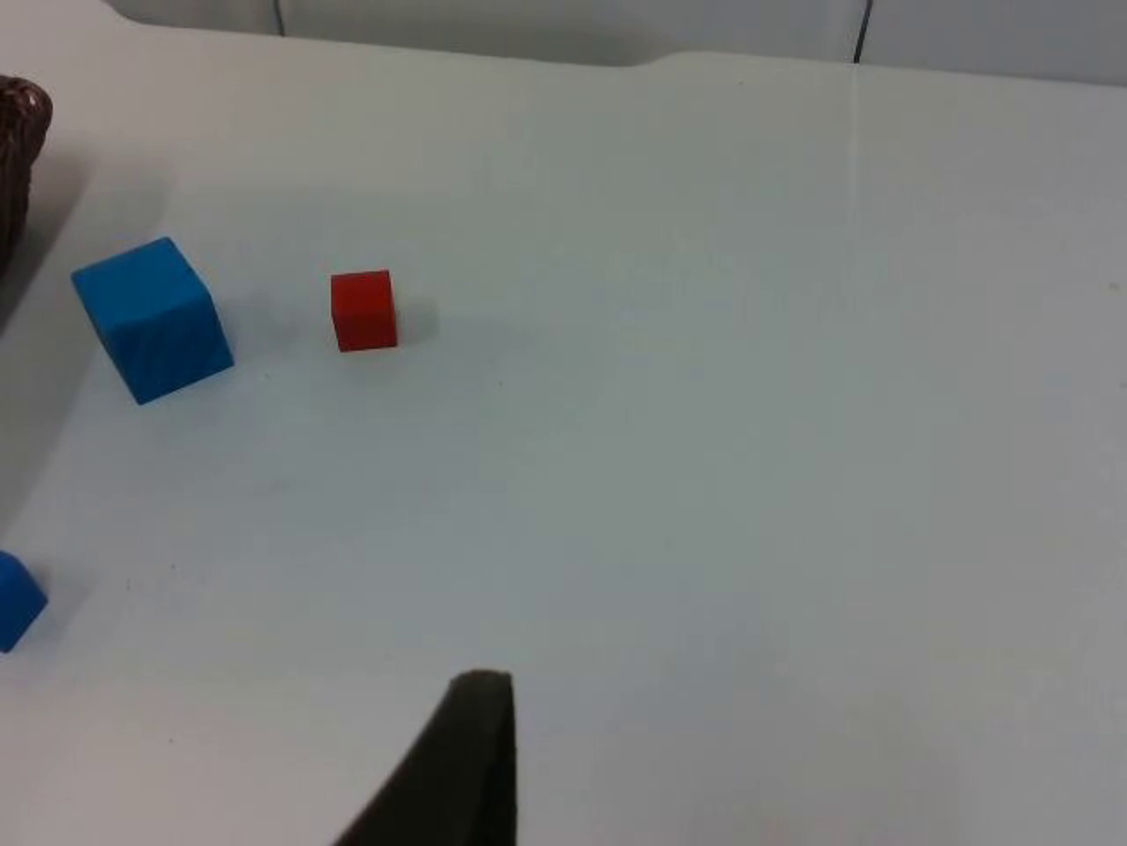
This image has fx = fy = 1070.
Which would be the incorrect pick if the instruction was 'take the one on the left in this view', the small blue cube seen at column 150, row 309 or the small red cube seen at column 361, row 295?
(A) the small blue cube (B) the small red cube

(B) the small red cube

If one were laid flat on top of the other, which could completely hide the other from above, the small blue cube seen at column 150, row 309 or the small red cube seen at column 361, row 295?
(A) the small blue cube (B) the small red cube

(A) the small blue cube

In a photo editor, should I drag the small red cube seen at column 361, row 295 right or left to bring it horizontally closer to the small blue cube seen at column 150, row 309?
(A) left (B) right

(A) left

